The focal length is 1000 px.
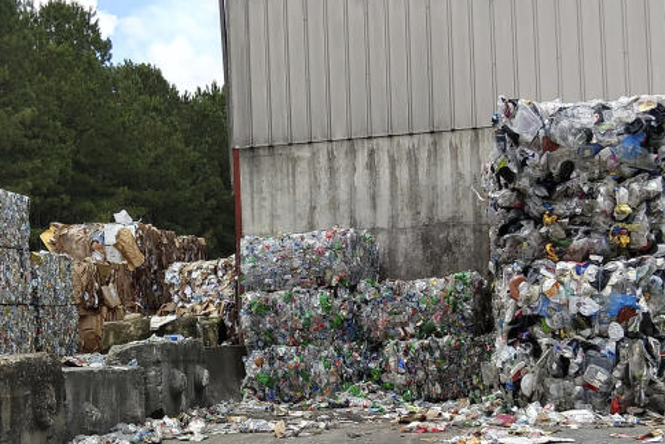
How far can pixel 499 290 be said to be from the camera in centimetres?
917

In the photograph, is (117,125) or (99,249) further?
(117,125)

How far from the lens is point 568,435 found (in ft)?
24.9

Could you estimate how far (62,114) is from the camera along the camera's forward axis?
27.0 m

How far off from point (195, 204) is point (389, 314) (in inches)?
812

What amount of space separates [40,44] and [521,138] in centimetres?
2371

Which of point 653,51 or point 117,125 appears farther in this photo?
point 117,125

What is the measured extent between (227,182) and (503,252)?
2431 cm

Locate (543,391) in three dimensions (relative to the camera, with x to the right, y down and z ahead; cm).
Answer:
(177, 143, 857)

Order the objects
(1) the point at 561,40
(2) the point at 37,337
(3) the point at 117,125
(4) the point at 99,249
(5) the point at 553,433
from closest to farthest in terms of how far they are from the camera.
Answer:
(5) the point at 553,433
(2) the point at 37,337
(1) the point at 561,40
(4) the point at 99,249
(3) the point at 117,125

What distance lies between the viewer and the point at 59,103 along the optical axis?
27.2 metres

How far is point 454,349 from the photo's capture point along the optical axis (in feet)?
33.7

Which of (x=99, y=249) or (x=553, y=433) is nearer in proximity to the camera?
(x=553, y=433)

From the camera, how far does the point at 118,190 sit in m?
27.2

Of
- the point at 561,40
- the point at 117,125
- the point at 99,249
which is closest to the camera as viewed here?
the point at 561,40

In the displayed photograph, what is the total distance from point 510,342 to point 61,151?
60.2 ft

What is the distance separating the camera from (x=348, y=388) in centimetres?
1057

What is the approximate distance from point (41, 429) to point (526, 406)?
404cm

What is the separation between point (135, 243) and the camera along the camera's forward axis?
45.7ft

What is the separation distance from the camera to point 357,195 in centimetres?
1192

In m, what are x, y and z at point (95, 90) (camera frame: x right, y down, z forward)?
(-6.77, -3.77, 28.18)

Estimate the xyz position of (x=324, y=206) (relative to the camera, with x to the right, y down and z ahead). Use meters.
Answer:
(-0.10, -0.18, 11.99)

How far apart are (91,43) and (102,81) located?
7.47 metres
